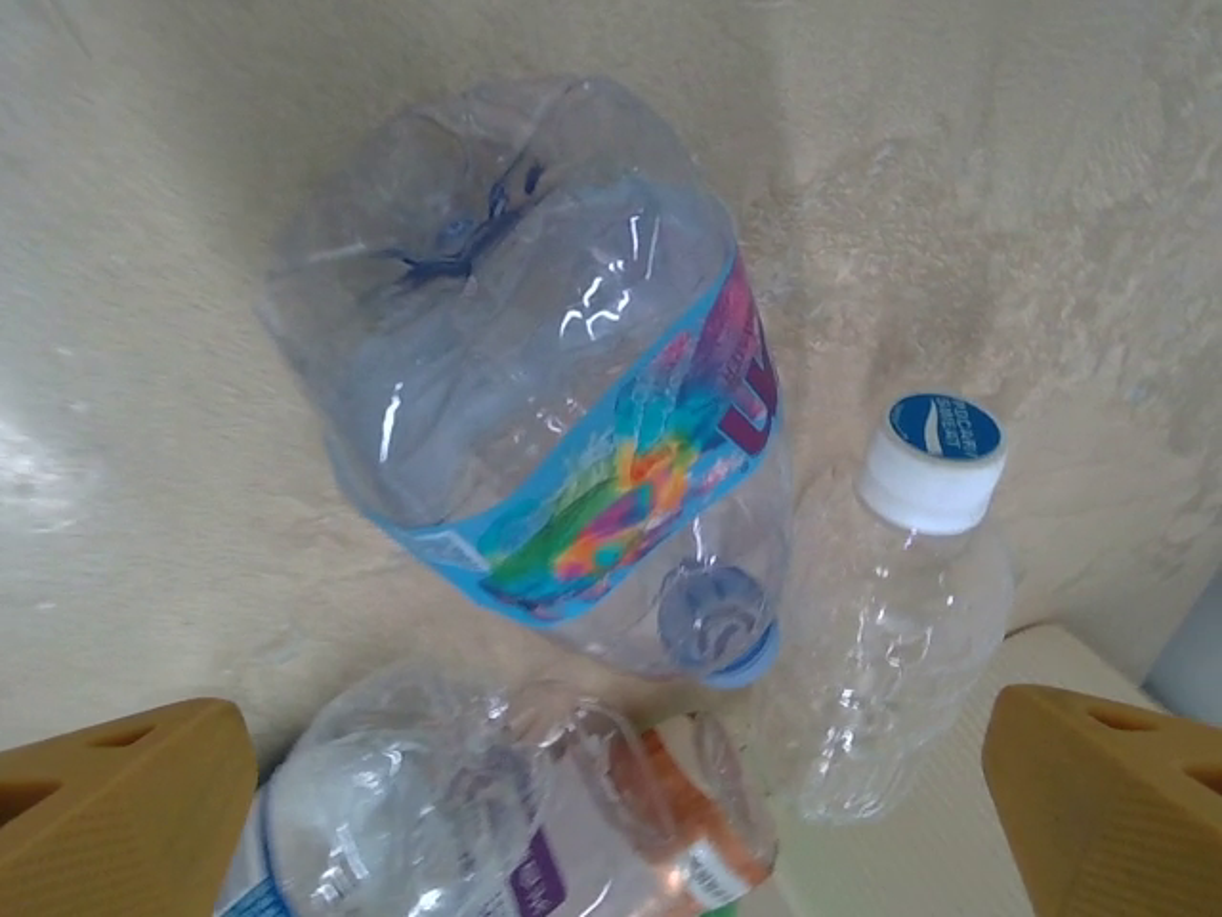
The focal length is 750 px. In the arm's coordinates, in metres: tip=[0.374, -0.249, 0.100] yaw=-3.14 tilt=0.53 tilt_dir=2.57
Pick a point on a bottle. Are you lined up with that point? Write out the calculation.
Bottle: at (902, 593)
Where the gripper would land: (532, 579)
Error right in the image ~ 0.100 m
Error up in the image ~ -0.067 m
Image right, in the arm's axes = (cos(yaw), sin(yaw)) = (cos(-3.14), sin(-3.14)) = (-1.000, -0.002)
Image up, in the arm's axes = (-sin(yaw), cos(yaw)) = (0.002, -1.000)
Move = error right * image right + error up * image up = 0.100 * (-1.000, -0.002) + (-0.067) * (0.002, -1.000) = (-0.100, 0.067) m
New position = tip + move = (0.374, -0.249) + (-0.100, 0.067) = (0.274, -0.182) m
Length of the move = sqrt((-0.100)**2 + 0.067**2) = 0.120 m
Lined up (within 0.02 m)? 0.120 >= 0.02, so no
